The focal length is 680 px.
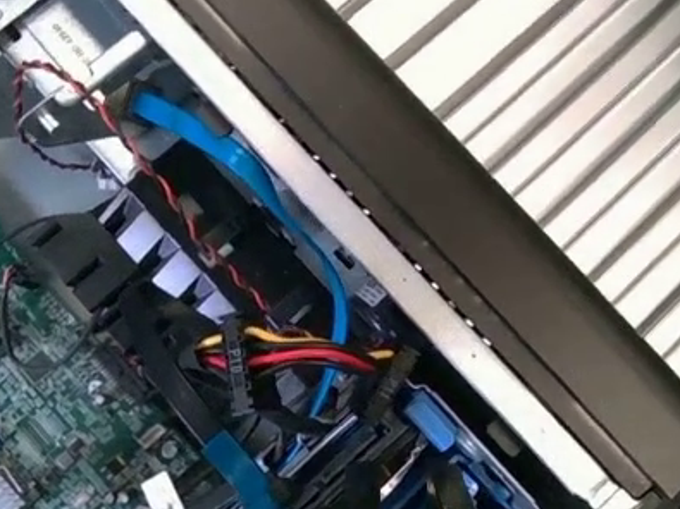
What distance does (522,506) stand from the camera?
20.3 centimetres

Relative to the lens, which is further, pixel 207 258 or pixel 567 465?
pixel 207 258

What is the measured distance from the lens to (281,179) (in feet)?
0.64

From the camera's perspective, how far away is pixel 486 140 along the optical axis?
38.4cm

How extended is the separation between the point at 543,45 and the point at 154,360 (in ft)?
1.03

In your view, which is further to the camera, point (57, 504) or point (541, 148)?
point (541, 148)

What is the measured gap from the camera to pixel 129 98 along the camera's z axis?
0.22 m

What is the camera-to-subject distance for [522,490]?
0.636 feet

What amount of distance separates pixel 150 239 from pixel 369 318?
0.10 metres

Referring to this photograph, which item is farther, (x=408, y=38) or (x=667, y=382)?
(x=408, y=38)

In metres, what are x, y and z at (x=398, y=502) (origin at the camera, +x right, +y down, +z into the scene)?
(0.020, 0.085, 0.227)

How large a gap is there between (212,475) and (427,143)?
206mm

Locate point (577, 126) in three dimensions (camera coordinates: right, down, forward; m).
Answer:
(0.136, -0.073, 0.389)

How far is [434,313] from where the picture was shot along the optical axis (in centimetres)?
18.6

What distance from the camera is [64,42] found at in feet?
0.88

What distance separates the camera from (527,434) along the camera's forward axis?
182 mm

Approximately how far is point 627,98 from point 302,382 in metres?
0.27

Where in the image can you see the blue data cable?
(252, 172)
